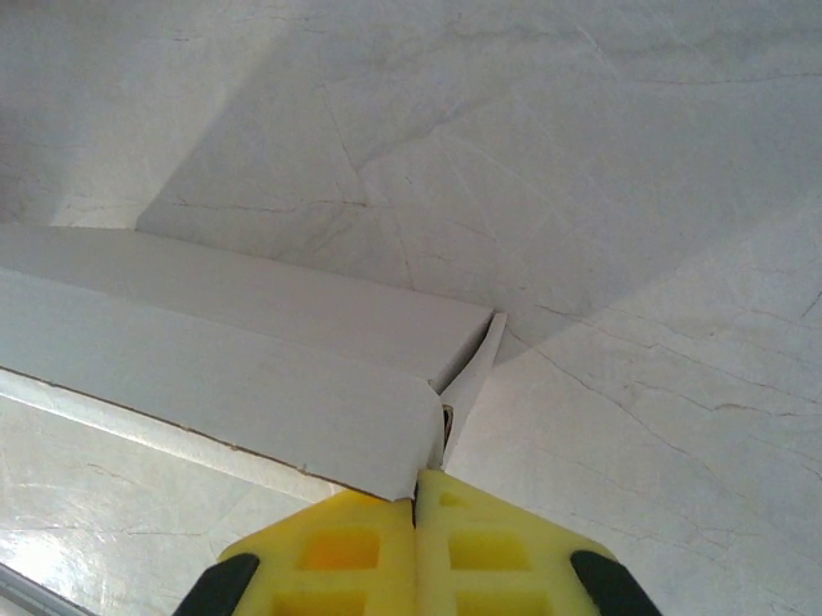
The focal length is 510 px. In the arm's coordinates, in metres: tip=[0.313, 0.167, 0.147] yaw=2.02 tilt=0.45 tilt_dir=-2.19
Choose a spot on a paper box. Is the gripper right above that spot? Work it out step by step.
Paper box: pixel (257, 372)
Where the gripper would land: (481, 369)
Offset right in the picture ≈ -0.034 m
Offset up in the picture ≈ 0.022 m
Picture right, in the arm's axes = (cos(yaw), sin(yaw)) = (cos(2.02), sin(2.02)) = (-0.434, 0.901)
Picture up, in the arm's axes = (-sin(yaw), cos(yaw)) = (-0.901, -0.434)
Move = offset right · picture right + offset up · picture up = -0.034 · (-0.434, 0.901) + 0.022 · (-0.901, -0.434) = (-0.005, -0.040) m
Goal = tip + move = (0.313, 0.167) + (-0.005, -0.040) = (0.308, 0.127) m
Length of the move = √((-0.005)² + (-0.040)²) = 0.040 m
Lined up (within 0.02 m)? 0.040 ≥ 0.02, so no
